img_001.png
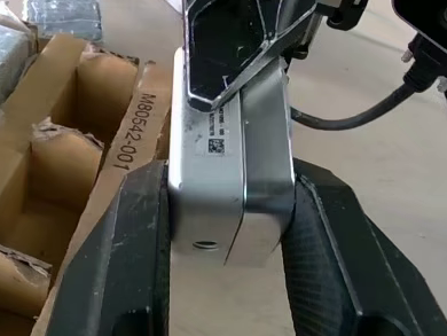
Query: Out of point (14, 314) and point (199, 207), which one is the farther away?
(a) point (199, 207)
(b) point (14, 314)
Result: b
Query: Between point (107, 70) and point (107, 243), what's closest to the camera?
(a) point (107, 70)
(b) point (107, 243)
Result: b
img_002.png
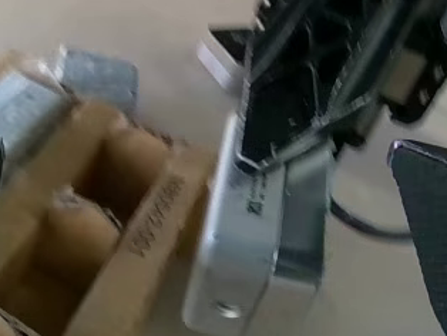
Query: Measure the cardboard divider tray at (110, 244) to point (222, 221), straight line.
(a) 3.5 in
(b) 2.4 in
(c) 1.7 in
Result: a
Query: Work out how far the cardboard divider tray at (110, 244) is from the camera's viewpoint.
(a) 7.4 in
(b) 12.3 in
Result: a
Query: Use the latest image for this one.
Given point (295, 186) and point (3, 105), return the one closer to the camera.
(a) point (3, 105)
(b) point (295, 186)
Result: b
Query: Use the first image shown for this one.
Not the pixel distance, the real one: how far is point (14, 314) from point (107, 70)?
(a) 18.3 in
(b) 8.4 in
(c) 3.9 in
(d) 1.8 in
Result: c
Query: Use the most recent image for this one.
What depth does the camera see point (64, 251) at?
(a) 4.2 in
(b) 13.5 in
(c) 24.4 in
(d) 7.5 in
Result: d
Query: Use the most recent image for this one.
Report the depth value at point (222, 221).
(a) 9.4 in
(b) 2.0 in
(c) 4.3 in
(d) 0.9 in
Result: c
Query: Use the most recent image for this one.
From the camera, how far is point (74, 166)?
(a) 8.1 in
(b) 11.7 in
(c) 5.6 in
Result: a
